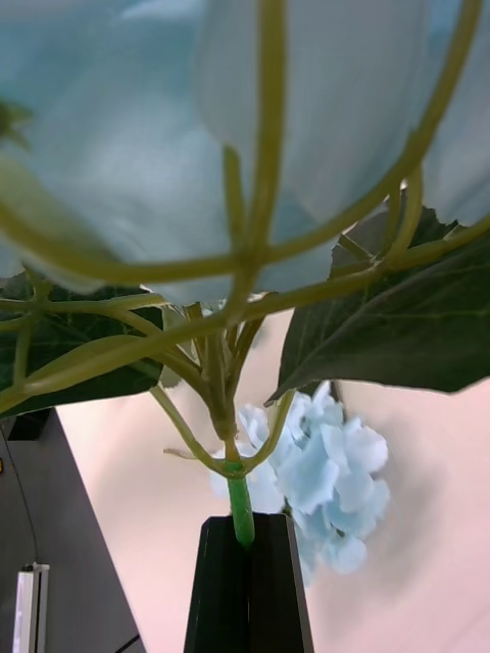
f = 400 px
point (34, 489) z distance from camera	238.3 centimeters.
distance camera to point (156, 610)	47.4 centimeters.
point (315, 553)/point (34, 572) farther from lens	Point (34, 572).
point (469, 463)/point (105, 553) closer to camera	Point (469, 463).
